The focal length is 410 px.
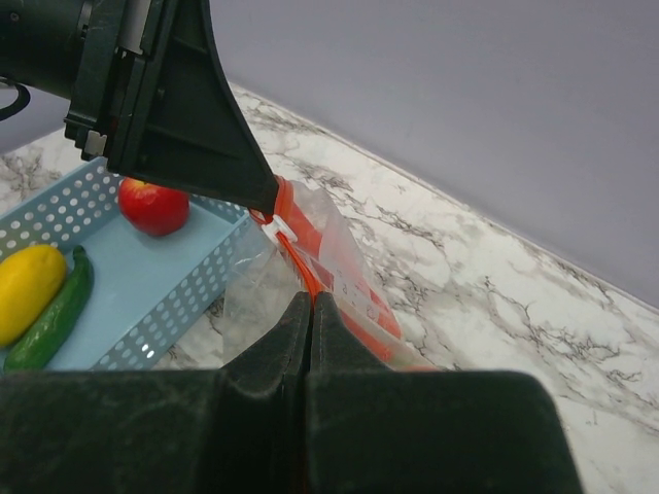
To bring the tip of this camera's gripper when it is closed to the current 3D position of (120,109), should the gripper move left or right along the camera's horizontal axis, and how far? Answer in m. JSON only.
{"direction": "left", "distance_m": 0.085}

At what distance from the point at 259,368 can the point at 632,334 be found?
483mm

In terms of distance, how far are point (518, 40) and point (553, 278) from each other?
0.26m

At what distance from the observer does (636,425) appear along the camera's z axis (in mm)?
366

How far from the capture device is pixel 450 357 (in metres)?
0.41

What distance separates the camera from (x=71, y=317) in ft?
1.34

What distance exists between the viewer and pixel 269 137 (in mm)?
630

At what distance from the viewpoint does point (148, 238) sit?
1.633 feet

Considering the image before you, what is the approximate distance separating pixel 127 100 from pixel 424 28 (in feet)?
1.25

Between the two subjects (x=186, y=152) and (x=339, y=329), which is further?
(x=186, y=152)

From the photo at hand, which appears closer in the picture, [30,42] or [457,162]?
[30,42]

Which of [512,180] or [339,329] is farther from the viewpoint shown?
[512,180]

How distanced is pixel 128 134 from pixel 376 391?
17.8 centimetres

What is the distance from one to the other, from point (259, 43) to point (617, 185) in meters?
0.53

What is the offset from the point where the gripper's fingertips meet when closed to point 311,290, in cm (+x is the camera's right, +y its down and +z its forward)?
(-0.2, -0.4, 0.3)

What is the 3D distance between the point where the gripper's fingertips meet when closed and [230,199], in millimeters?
92

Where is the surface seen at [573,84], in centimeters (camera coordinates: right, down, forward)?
(22.9, -15.6, 38.0)

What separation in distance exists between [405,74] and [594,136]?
223 millimetres

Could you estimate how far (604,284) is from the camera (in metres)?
0.47

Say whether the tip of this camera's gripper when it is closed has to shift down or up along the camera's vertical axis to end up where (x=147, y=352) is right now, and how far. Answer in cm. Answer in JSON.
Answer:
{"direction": "down", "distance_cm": 7.5}

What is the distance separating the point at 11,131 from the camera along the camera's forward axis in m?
0.63

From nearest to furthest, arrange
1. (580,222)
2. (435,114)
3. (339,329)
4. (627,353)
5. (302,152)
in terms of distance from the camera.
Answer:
(339,329), (627,353), (580,222), (435,114), (302,152)

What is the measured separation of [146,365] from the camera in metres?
0.38

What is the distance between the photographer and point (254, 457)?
5.3cm

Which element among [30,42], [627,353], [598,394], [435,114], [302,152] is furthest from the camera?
[302,152]

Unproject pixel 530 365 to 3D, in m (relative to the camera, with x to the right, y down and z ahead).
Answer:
(0.198, 0.117, 0.401)

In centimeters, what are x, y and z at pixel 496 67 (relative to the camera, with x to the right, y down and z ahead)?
(17.2, -19.0, 41.8)
